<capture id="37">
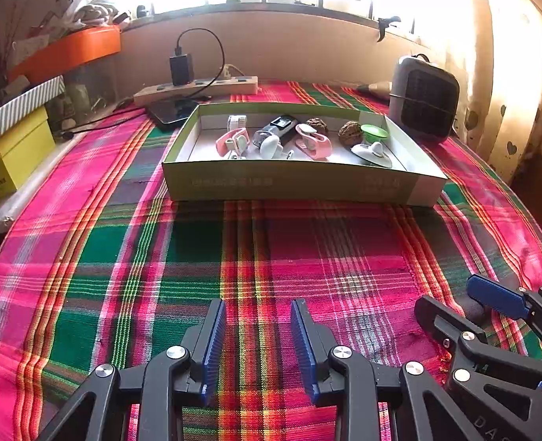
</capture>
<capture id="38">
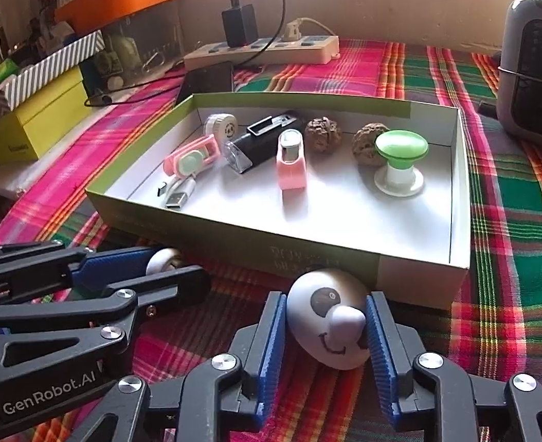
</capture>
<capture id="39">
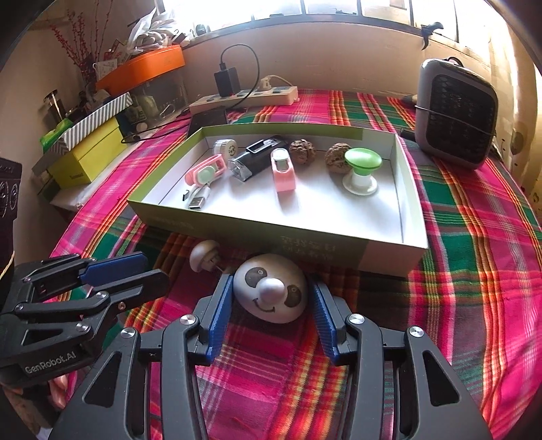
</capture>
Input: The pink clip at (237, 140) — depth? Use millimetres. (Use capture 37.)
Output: 210
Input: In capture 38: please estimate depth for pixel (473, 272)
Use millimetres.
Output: 140
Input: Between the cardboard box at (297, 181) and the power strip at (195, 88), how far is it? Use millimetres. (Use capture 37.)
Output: 364
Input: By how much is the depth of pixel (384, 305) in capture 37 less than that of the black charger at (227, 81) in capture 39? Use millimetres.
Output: 243
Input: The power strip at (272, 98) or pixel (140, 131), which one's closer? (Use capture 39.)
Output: power strip at (272, 98)
